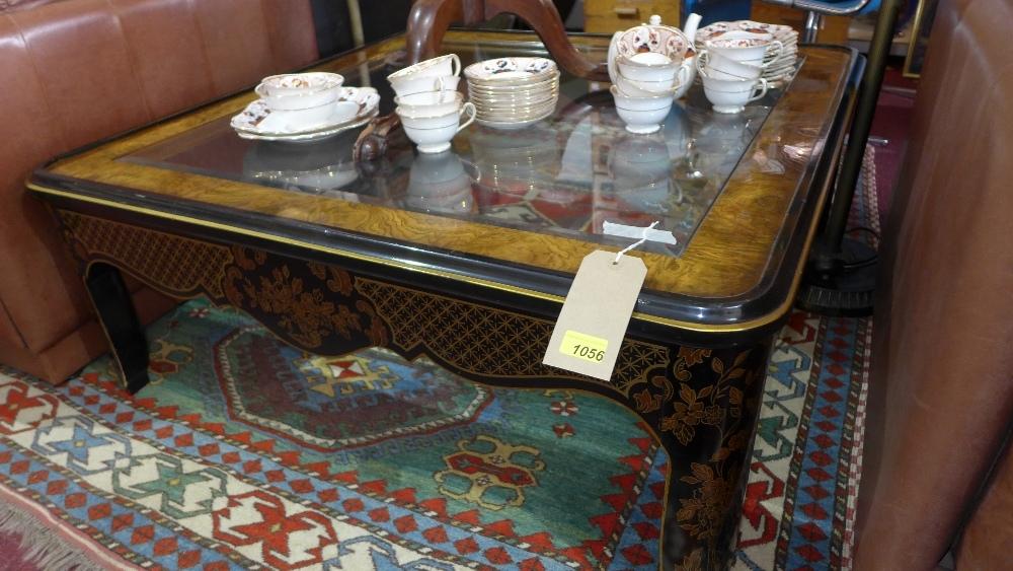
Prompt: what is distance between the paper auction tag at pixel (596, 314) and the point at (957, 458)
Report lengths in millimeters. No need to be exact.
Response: 326

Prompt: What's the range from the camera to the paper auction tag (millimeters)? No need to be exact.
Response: 884

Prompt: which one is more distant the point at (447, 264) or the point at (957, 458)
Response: point at (447, 264)

